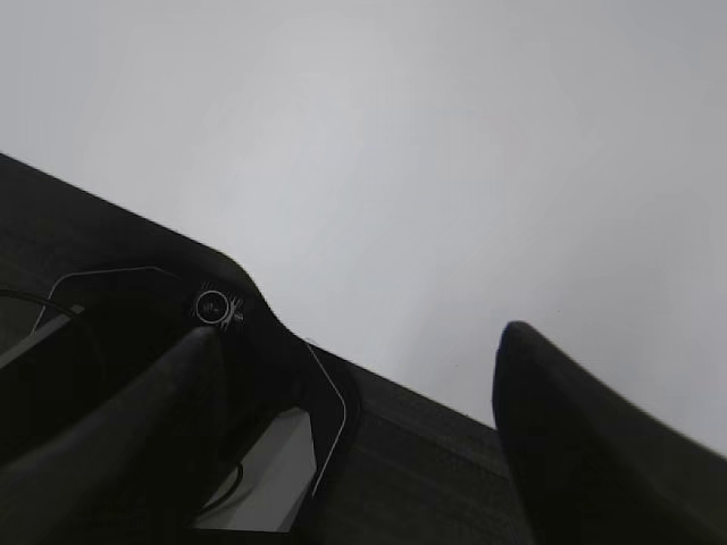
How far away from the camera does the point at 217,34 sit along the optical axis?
0.990ft

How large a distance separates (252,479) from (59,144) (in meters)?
0.492

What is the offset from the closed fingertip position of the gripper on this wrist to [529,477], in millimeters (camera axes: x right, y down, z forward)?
(31, 16, -19)

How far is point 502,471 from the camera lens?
37.50 inches

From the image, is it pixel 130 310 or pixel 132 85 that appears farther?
pixel 130 310

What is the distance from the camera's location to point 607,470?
72 millimetres

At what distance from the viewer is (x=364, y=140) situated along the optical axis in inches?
11.66

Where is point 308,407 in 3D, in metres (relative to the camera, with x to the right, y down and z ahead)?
(-0.091, 0.247, 0.884)

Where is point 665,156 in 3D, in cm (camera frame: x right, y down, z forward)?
(15.3, -4.9, 28.7)

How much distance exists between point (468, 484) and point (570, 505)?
0.952 meters

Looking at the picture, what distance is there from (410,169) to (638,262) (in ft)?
0.413

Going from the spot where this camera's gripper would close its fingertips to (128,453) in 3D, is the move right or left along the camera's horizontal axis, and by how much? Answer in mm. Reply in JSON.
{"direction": "left", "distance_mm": 31}

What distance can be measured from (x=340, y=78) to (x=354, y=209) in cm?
7.0

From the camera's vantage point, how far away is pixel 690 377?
28.3 cm

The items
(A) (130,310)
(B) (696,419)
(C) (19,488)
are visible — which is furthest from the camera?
(A) (130,310)

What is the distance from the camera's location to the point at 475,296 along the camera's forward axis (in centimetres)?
29.0

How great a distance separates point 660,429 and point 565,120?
0.784 feet

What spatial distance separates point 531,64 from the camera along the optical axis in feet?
0.961

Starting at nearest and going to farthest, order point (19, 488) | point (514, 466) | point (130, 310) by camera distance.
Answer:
point (19, 488)
point (514, 466)
point (130, 310)

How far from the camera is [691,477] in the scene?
6.7 cm

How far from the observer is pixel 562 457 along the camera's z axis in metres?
0.087

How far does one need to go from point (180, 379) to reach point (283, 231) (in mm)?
205

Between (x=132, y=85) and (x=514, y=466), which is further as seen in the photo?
(x=132, y=85)

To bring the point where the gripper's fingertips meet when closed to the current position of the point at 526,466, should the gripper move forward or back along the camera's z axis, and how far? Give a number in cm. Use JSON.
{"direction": "back", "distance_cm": 1.8}

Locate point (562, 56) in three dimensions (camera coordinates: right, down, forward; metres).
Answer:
(0.102, -0.102, 0.292)

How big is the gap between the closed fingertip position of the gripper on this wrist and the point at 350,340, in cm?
17.4
